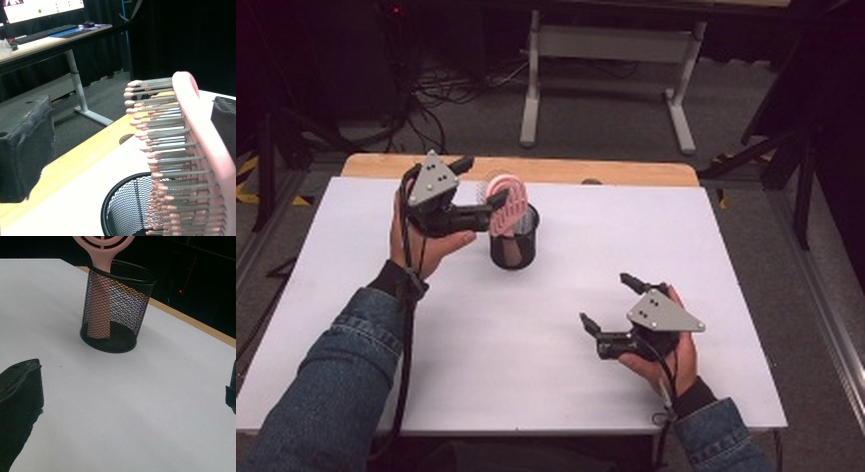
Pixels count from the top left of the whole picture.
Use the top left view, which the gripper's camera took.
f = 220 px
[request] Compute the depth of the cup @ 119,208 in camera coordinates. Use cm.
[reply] 22.2 centimeters
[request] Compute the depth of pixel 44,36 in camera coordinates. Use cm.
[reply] 134.8 centimeters
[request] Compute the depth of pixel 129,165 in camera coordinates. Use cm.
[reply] 37.9 centimeters
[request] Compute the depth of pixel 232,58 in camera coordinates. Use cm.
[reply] 97.3 centimeters
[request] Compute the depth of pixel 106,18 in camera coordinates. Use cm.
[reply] 220.0 centimeters
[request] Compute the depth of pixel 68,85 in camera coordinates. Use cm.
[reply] 178.1 centimeters
